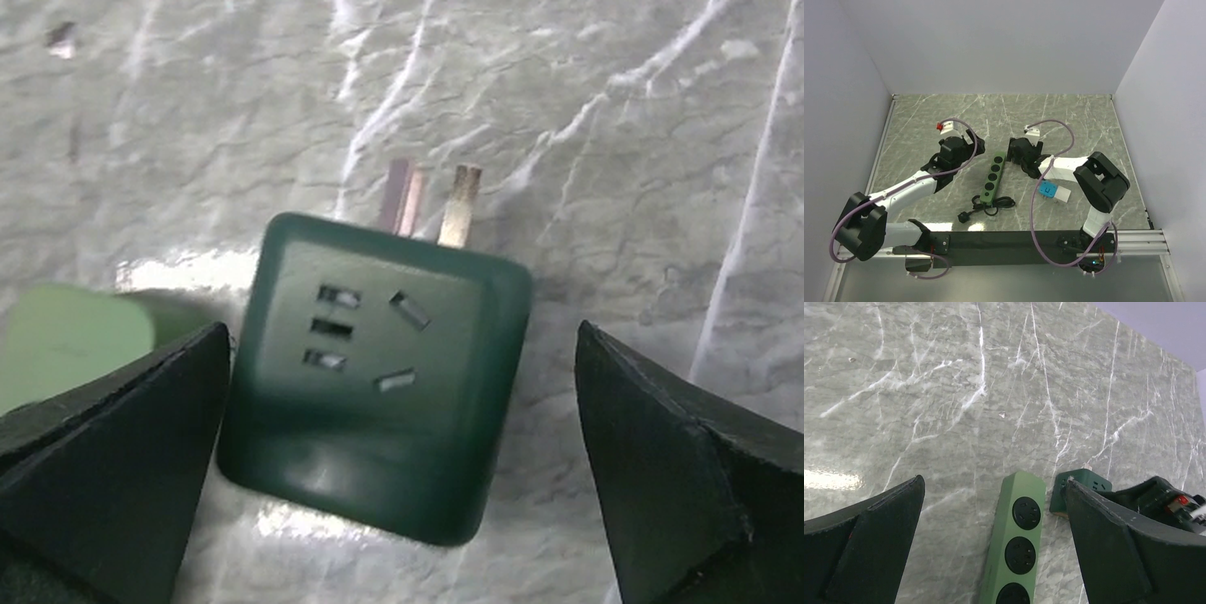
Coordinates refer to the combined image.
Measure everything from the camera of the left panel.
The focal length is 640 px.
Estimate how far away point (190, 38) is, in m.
0.196
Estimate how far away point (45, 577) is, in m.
0.080
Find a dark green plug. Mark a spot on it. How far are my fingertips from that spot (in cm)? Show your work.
Where the fingertips would meet: pixel (397, 344), depth: about 14.9 cm
Dark green plug: pixel (377, 374), depth: about 12.2 cm
Ahead = object depth - fingertip depth = 12.2 - 14.9 = -2.7 cm
Right of the fingertips: about -0.3 cm
Down from the fingertips: about 0.2 cm
Distance = sqrt(ahead^2 + right^2 + down^2) = sqrt((-2.7)^2 + (-0.3)^2 + 0.2^2) = 2.7 cm
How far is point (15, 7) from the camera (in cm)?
20.7
